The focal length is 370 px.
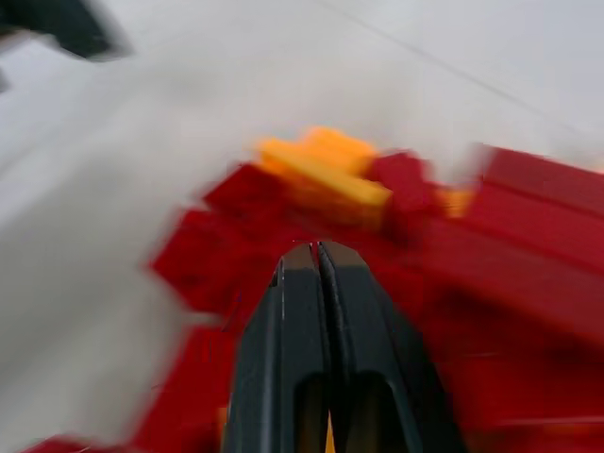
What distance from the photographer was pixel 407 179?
0.146 metres

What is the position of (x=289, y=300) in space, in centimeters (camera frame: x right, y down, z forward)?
(-0.1, 1.3, 6.5)

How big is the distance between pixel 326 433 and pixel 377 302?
0.024 metres

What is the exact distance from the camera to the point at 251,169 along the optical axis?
0.162 metres

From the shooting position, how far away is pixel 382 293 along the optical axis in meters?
0.070

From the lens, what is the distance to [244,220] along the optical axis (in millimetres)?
149

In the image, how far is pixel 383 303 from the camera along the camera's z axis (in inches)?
2.69

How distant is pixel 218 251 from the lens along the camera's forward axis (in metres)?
0.137

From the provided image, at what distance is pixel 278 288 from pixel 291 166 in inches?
3.61

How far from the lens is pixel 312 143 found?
0.161 meters

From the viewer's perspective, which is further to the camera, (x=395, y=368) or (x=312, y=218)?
(x=312, y=218)

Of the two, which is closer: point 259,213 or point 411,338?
point 411,338

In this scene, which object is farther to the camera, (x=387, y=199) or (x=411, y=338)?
(x=387, y=199)

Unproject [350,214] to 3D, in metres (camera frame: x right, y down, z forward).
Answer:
(0.021, -0.005, 0.145)

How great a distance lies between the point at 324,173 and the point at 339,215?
1.8cm

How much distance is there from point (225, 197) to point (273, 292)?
9.3 centimetres

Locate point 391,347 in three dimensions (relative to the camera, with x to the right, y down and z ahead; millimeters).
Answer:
(15, 20, 61)

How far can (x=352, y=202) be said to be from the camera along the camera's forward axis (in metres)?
0.142

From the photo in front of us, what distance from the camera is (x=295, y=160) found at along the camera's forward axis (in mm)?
152

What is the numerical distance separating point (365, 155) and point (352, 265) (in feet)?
0.300
